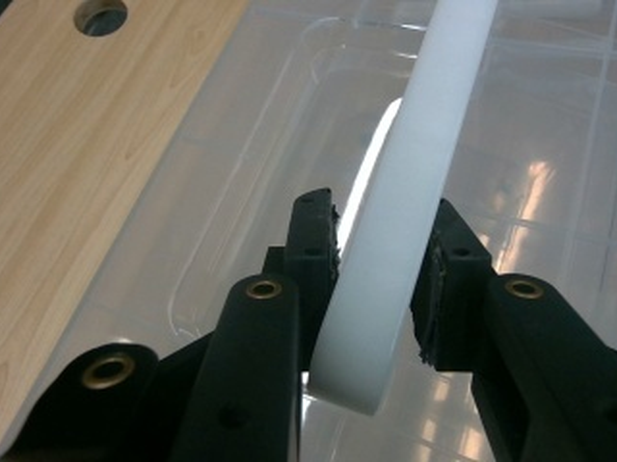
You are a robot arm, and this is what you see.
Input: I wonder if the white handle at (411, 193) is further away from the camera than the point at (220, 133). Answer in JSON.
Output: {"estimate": false}
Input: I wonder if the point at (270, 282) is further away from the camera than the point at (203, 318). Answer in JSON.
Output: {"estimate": false}
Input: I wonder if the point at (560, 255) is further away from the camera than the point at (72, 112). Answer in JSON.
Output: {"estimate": false}
